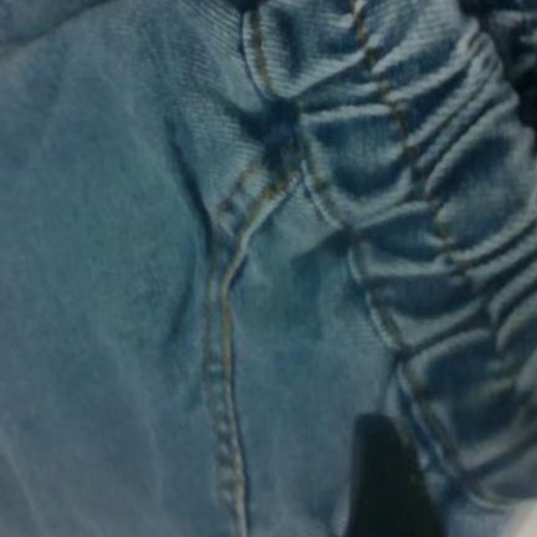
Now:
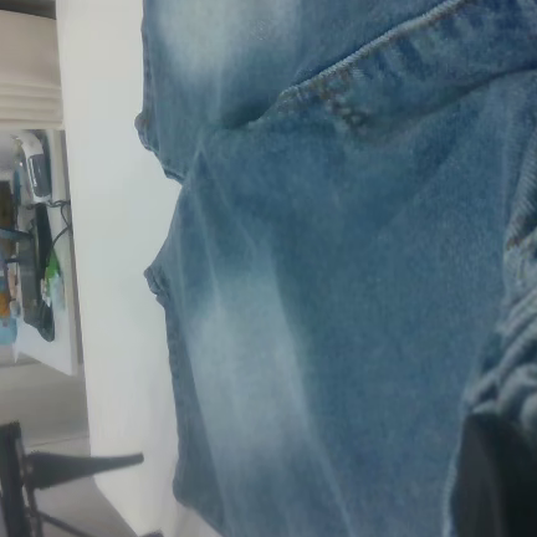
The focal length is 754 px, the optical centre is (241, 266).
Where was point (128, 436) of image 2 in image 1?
out of view
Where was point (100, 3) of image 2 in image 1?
out of view
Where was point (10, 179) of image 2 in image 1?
out of view
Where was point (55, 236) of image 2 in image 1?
out of view
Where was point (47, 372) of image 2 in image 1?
out of view
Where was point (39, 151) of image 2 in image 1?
out of view
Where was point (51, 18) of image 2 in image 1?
out of view
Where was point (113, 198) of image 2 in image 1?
out of view
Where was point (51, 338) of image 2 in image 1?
out of view
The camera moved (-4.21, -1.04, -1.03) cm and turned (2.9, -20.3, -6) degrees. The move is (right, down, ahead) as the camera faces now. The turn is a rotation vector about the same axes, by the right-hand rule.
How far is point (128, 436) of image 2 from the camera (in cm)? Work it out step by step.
Same point in image 1: out of view, so can't triangulate
Estimated depth ≈ 75.5 cm
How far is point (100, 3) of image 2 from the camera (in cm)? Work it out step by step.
Same point in image 1: out of view, so can't triangulate
Estimated depth ≈ 69.9 cm
